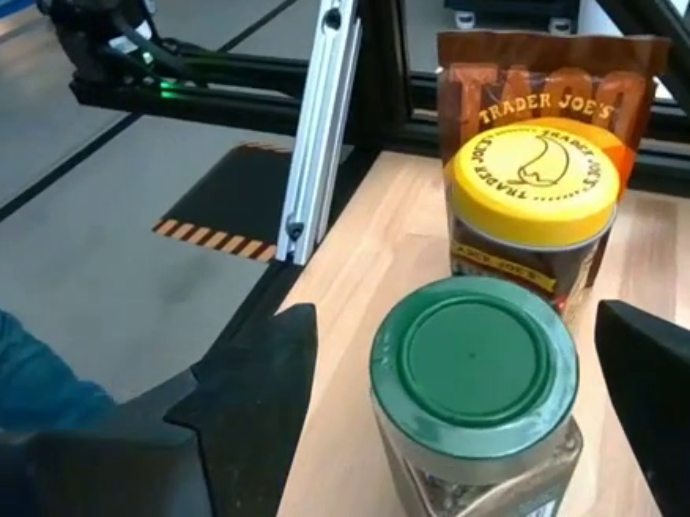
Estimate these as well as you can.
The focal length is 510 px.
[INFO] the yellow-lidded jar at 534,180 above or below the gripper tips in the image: above
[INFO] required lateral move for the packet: right
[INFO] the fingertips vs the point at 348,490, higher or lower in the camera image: higher
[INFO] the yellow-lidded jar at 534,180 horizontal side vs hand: right
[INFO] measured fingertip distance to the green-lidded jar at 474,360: 0.01 metres
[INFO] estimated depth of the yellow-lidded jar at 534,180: 0.14 metres
